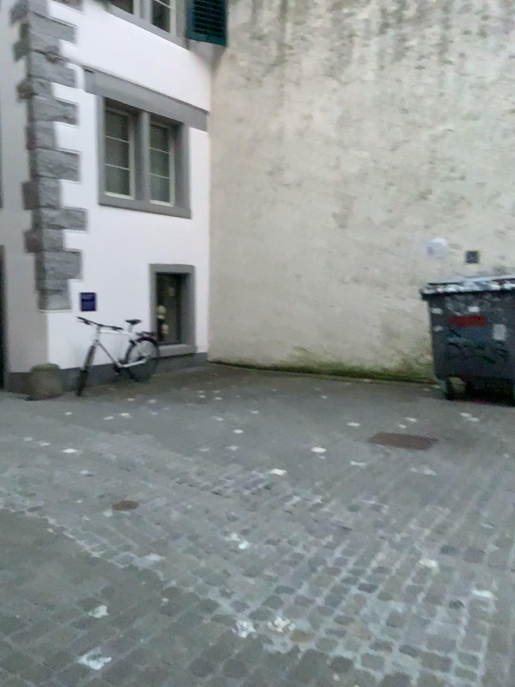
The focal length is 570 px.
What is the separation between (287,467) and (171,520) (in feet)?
4.17

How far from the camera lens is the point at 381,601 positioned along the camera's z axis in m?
2.51

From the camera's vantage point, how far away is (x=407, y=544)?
3.07 metres

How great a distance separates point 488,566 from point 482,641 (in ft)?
2.19

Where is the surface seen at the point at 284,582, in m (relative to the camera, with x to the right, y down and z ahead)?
(0.13, 1.15, 2.67)

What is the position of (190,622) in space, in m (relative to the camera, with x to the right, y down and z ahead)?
(-0.27, 1.16, 2.32)

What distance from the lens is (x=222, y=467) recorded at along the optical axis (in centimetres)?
451

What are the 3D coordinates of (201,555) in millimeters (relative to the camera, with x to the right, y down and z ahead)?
(-285, 1133, 2953)

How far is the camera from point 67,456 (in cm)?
488

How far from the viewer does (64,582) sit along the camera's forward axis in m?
2.65

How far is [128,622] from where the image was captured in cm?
232

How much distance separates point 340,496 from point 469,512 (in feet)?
2.62

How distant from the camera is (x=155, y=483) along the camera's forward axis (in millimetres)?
4145

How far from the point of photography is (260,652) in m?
2.14

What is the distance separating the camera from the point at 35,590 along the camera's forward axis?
257cm
